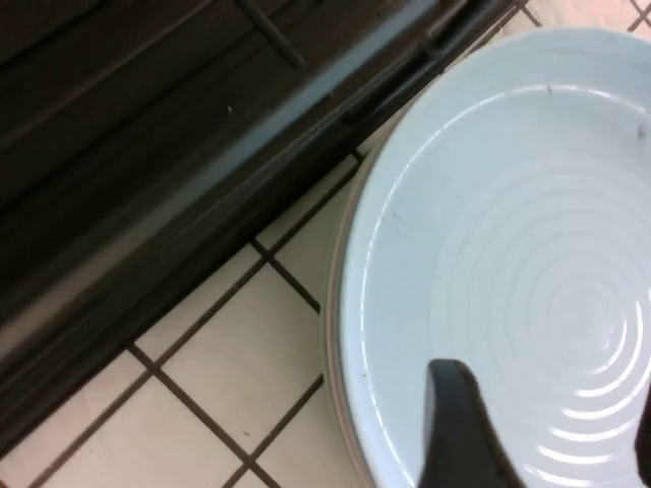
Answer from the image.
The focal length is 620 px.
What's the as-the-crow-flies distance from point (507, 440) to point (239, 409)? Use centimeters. About 8.2 centimeters
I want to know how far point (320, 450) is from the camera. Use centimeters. About 19.7 centimeters
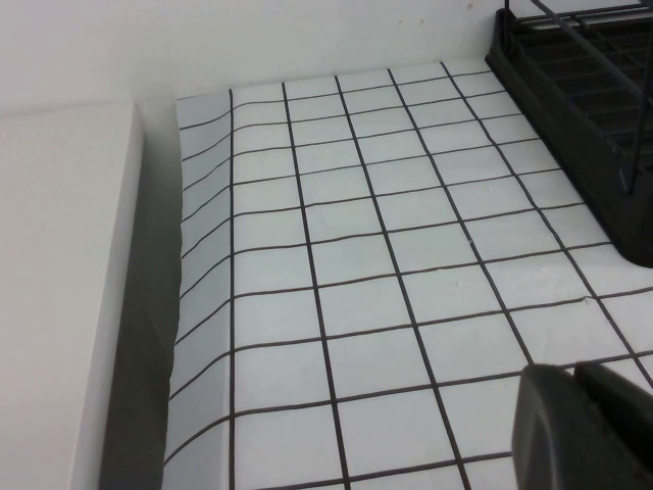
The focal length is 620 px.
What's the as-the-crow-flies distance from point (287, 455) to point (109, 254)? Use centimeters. About 24.4 centimeters
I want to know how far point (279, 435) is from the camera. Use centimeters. About 37.3 centimeters
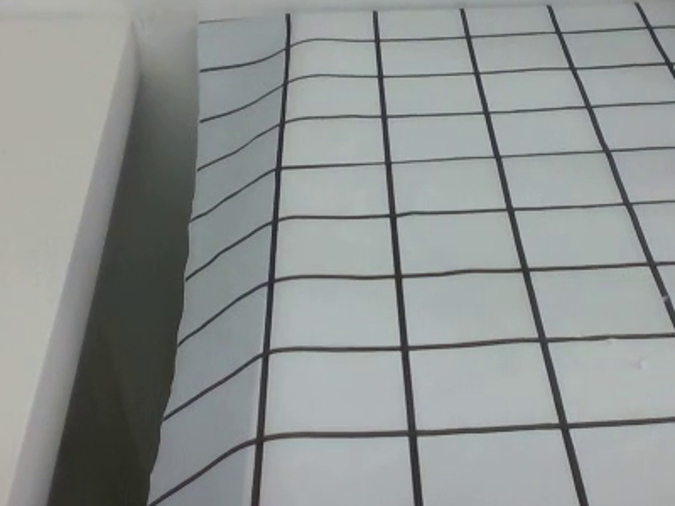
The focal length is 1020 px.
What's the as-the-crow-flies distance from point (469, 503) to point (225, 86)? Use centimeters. About 36.0 centimeters
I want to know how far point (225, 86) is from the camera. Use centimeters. About 66.6 centimeters
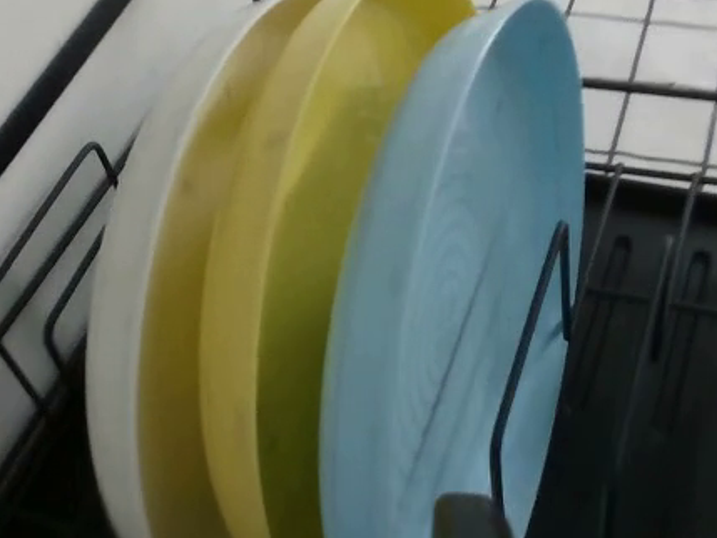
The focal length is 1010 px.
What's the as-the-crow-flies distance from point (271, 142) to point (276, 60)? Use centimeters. About 2.9 centimeters
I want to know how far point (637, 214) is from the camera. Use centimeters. About 42.9 centimeters
